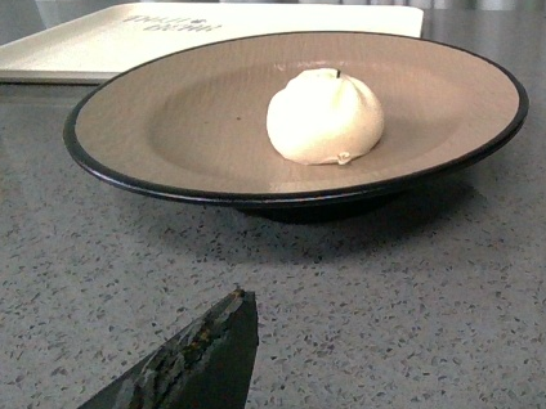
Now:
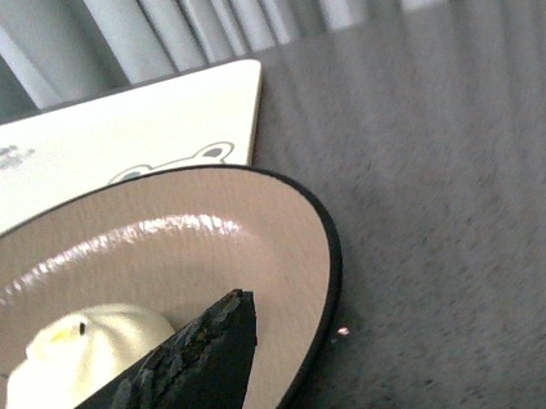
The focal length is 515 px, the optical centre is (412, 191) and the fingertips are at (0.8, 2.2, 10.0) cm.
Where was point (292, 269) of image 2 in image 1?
[480, 99]
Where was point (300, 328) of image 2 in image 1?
[491, 126]
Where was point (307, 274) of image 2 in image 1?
[494, 101]
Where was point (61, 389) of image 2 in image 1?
[320, 105]
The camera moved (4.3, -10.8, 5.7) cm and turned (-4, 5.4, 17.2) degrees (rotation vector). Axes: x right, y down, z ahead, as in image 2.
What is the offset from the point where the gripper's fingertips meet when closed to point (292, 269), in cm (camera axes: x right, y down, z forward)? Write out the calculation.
Same point in image 1: (480, 99)
Lens distortion: small
With the camera's turn undone = (480, 99) rotated by (4, -5.4, -17.2) degrees = (397, 53)
Disparity in y = 53 − 269 = -216 px
Pixels from centre = 53 − 191 = -138 px
Depth = (focal length × move down − pixels from centre × move ahead) / disparity = (515 × (-10.8) − (-138) × 5.7) / (-216) = (-5562 − (-786.6)) / (-216) = -4775.4 / (-216) = 22.1 cm
Right of the camera = (x − centre x) × depth / focal length = (292 − 412) × 22.1 / 515 = -5.1 cm
Down from the camera = (y − centre y) × depth / focal length = (269 − 191) × 22.1 / 515 = 3.3 cm
Offset = (right, down, depth) − fingertips = (-5.1, 3.3, 22.1) − (0.8, 2.2, 10.0) = (-5.9, 1.1, 12.1) cm
Between the fingers? no
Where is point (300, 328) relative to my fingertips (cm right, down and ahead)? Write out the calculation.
Same point in image 1: (491, 126)
Lens distortion: small
With the camera's turn undone = (491, 126) rotated by (4, -5.4, -17.2) degrees = (415, 77)
Disparity in y = 77 − 328 = -251 px
Pixels from centre = 77 − 191 = -114 px
Depth = (focal length × move down − pixels from centre × move ahead) / disparity = (515 × (-10.8) − (-114) × 5.7) / (-251) = (-5562 − (-649.8)) / (-251) = -4912.2 / (-251) = 19.6 cm
Right of the camera = (x − centre x) × depth / focal length = (300 − 412) × 19.6 / 515 = -4.3 cm
Down from the camera = (y − centre y) × depth / focal length = (328 − 191) × 19.6 / 515 = 5.2 cm
Offset = (right, down, depth) − fingertips = (-4.3, 5.2, 19.6) − (0.8, 2.2, 10.0) = (-5.1, 3.0, 9.6) cm
Between the fingers? no
